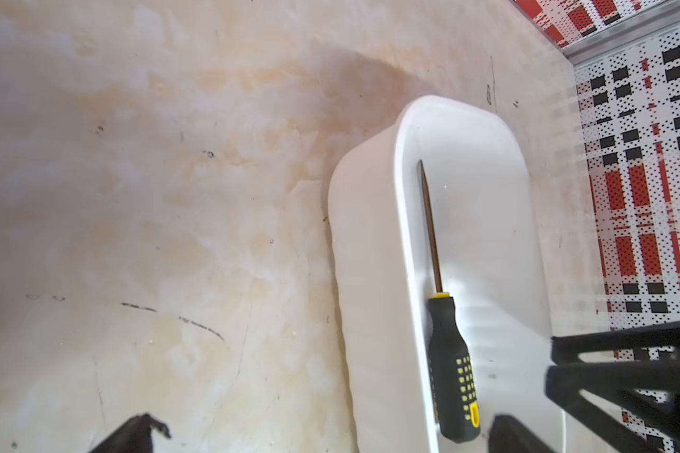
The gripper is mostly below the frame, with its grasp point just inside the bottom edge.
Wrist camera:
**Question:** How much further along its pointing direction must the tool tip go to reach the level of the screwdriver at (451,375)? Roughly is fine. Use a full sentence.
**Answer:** The remaining forward travel before the fingers are even with the screwdriver is 119 millimeters.

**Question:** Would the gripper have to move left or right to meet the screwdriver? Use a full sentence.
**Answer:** To reach the screwdriver, the hand has to go right.

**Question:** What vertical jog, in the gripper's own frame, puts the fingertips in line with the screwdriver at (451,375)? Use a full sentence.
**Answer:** For the arm to point straight at the screwdriver at (451,375), its up/down shift in the gripper's own frame is 107 millimeters down.

